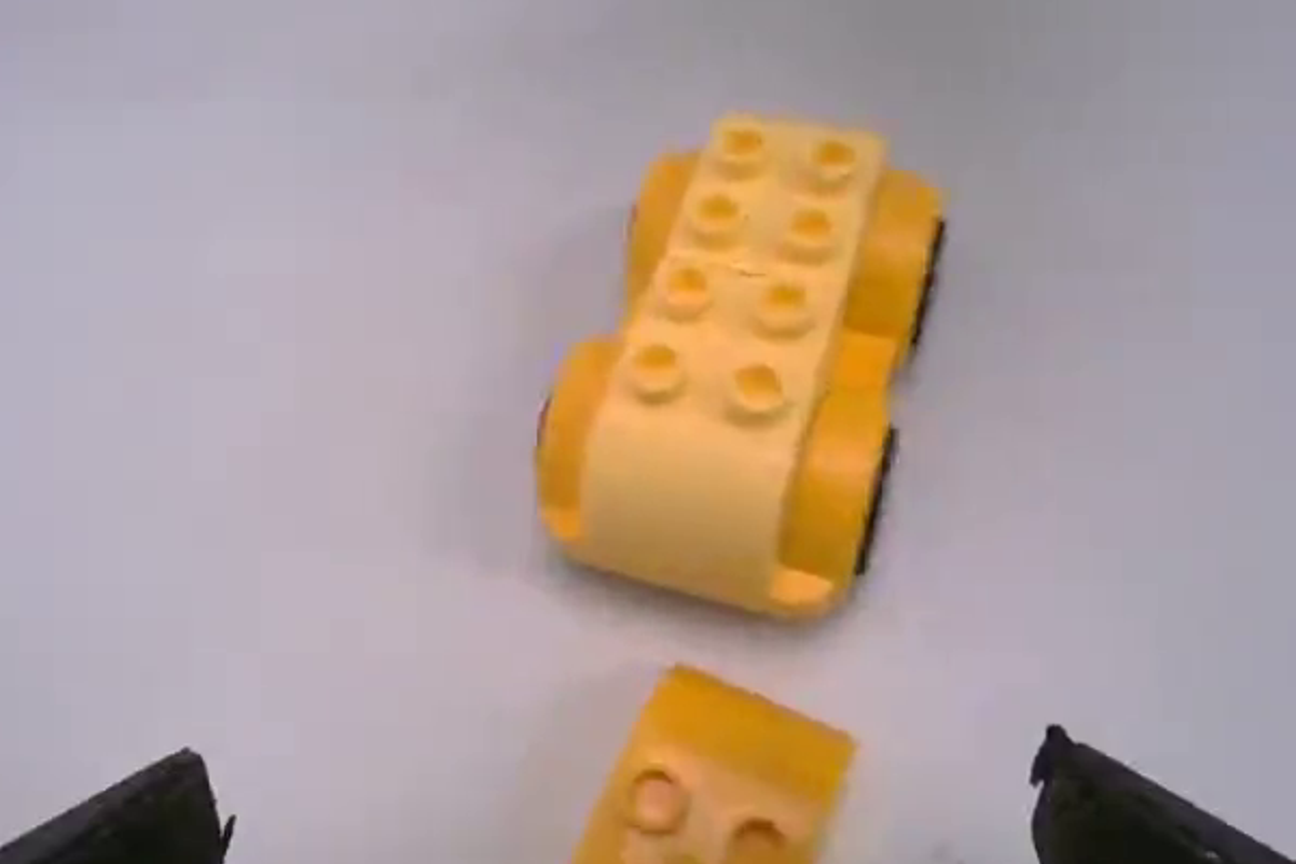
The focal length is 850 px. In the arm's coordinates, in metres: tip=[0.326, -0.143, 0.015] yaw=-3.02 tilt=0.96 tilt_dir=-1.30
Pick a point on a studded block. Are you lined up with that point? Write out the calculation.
Studded block: at (686, 856)
Where the gripper would land if it went straight down: (674, 826)
Offset right in the picture ≈ 0.002 m
Offset up in the picture ≈ -0.004 m
Picture right, in the arm's axes = (cos(yaw), sin(yaw)) = (cos(-3.02), sin(-3.02)) = (-0.993, -0.121)
Picture up, in the arm's axes = (-sin(yaw), cos(yaw)) = (0.121, -0.993)
Move = offset right × picture right + offset up × picture up = 0.002 × (-0.993, -0.121) + (-0.004) × (0.121, -0.993) = (-0.002, 0.004) m
Goal = tip + move = (0.326, -0.143) + (-0.002, 0.004) = (0.324, -0.139) m
Length of the move = √((-0.002)² + 0.004²) = 0.004 m
Lined up (within 0.02 m)? 0.004 < 0.02, so yes
